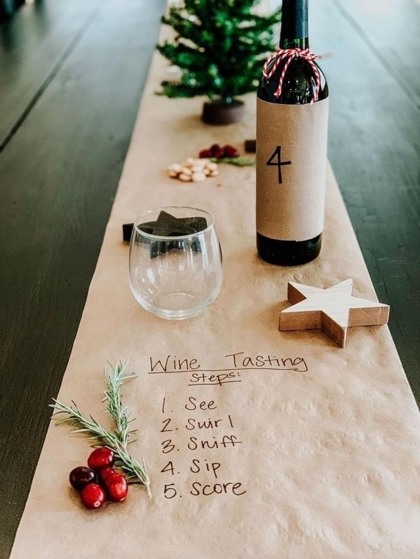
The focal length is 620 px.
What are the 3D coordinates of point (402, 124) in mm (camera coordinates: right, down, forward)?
(445, -359, 1431)

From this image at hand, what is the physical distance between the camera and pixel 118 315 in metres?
0.78

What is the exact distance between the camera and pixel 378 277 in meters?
0.85

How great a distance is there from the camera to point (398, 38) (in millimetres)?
2092

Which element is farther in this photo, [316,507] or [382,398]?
[382,398]

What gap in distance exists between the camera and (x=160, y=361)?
2.27ft

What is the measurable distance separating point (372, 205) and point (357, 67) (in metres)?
0.94

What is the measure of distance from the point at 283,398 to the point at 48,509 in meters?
0.25

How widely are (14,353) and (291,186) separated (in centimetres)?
40

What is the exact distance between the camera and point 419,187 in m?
1.13

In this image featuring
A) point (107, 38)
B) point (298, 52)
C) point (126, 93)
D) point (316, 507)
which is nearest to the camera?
point (316, 507)

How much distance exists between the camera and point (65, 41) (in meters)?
2.27

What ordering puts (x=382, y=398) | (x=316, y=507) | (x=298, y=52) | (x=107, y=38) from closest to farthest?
(x=316, y=507)
(x=382, y=398)
(x=298, y=52)
(x=107, y=38)

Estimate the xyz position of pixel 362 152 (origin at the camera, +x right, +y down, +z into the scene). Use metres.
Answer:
(0.32, -0.27, 1.29)

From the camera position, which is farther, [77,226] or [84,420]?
[77,226]

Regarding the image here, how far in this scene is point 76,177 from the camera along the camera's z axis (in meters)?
1.22

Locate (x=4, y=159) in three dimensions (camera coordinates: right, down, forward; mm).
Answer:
(-438, -256, 1323)

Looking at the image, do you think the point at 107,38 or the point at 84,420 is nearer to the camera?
the point at 84,420

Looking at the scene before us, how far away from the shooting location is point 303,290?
2.50ft

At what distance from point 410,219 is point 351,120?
0.53 metres

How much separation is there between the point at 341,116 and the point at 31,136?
0.74 m

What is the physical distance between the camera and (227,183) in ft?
3.77

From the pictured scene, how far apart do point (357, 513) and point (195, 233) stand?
0.38 meters
